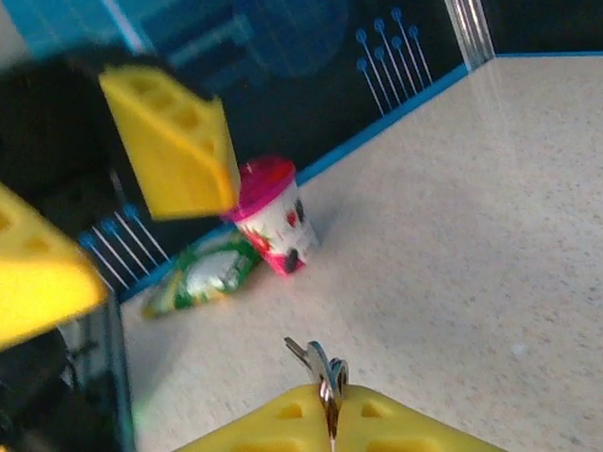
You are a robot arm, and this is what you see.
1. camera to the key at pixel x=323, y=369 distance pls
9.2 cm.
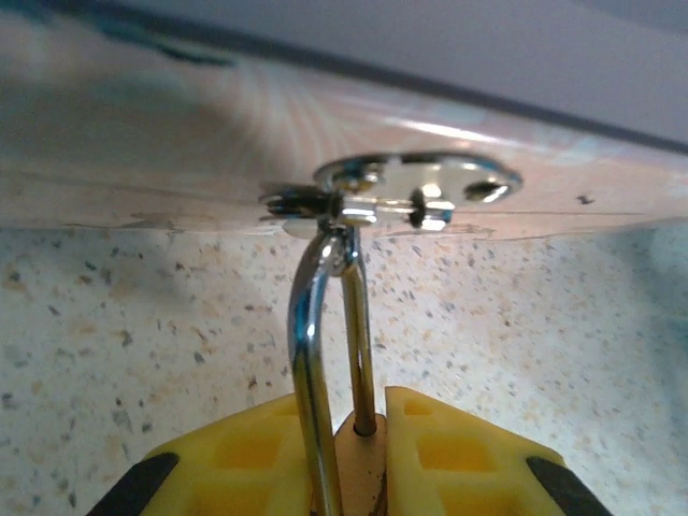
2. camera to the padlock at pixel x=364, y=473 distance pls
7.1 cm.
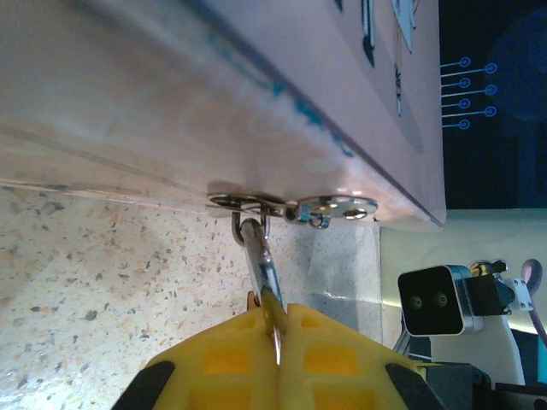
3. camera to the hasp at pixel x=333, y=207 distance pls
9.3 cm.
